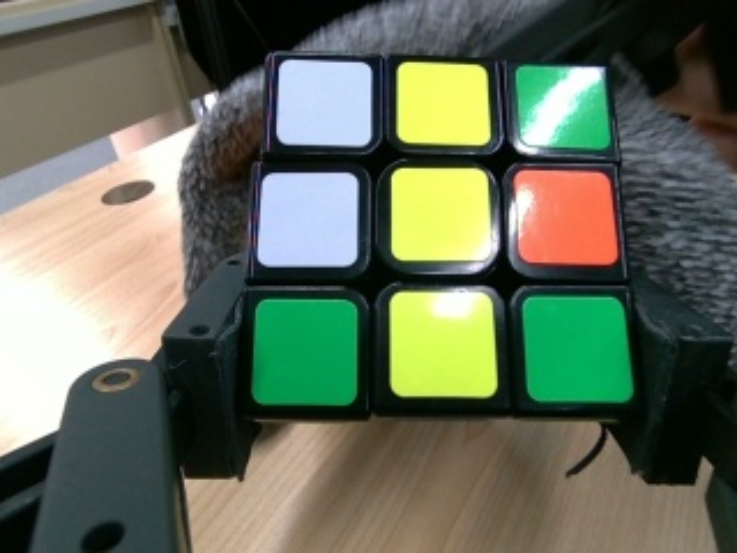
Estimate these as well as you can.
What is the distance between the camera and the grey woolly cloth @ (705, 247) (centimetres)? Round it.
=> 12 centimetres
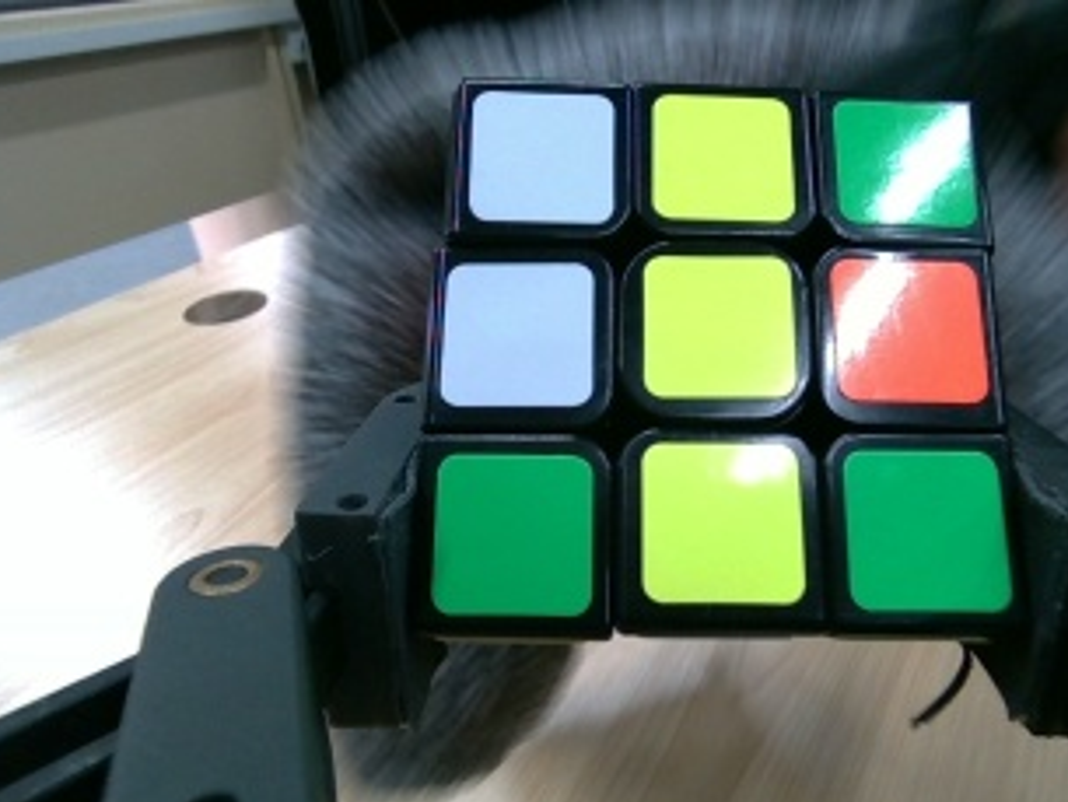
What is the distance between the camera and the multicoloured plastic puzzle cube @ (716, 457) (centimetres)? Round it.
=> 8 centimetres
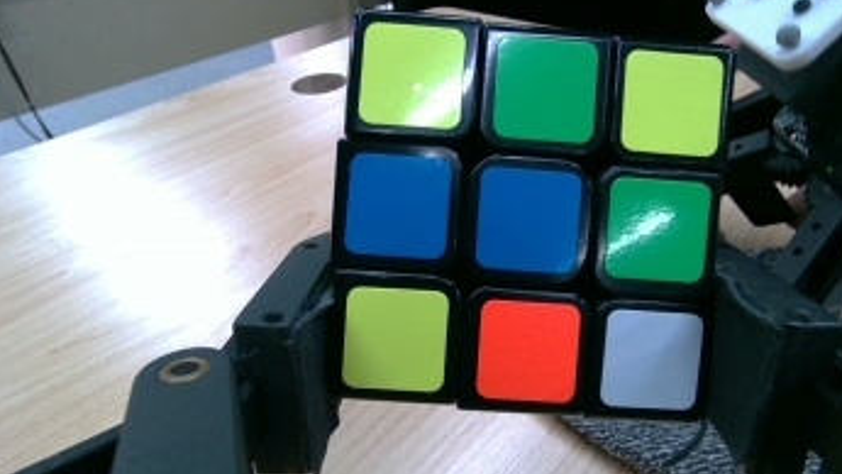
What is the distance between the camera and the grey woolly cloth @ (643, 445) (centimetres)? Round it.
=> 18 centimetres
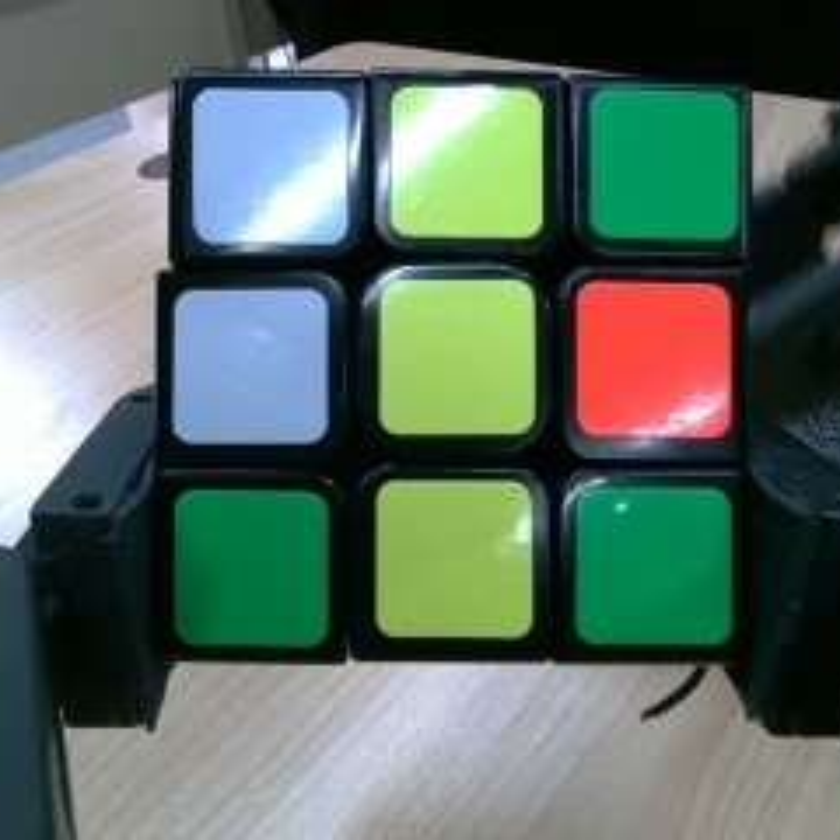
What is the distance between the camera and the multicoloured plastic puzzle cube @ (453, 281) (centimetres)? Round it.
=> 8 centimetres
